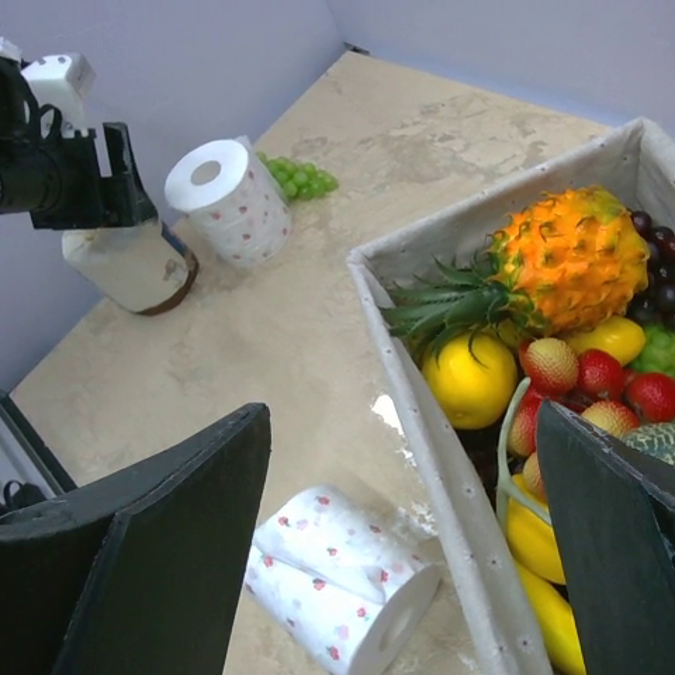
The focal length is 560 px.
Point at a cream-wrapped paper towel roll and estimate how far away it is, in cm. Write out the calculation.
Pixel: (336, 580)
Opposite edges: (292, 636), (378, 525)
Span in the image = √((378 - 292)² + (636 - 525)²) = 140 px
Actual span ≈ 9.9 cm
Depth = focal length · actual span / span in the image = 560 · 9.9 / 140 = 39.6 cm
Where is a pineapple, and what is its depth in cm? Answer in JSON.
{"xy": [561, 267], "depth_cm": 35.8}
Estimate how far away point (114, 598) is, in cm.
7.1
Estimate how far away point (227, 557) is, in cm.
11.4
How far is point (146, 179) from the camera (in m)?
0.766
